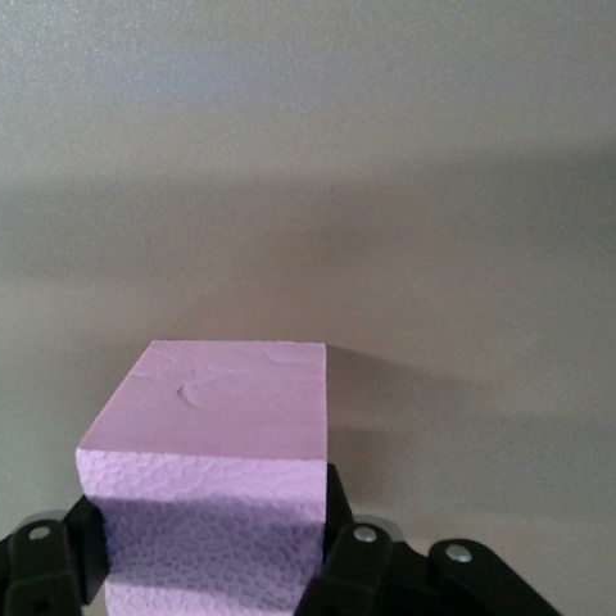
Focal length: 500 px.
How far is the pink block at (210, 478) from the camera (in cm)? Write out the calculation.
True size ≈ 5.8 cm
Edge pixels: (81, 478), (325, 478)
Apparent size = 325 − 81 = 244 px
Depth = focal length × true size / apparent size = 500 × 5.8 / 244 = 11.9 cm
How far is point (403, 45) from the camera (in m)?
0.121
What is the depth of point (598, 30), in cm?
11.3
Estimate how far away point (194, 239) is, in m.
0.153
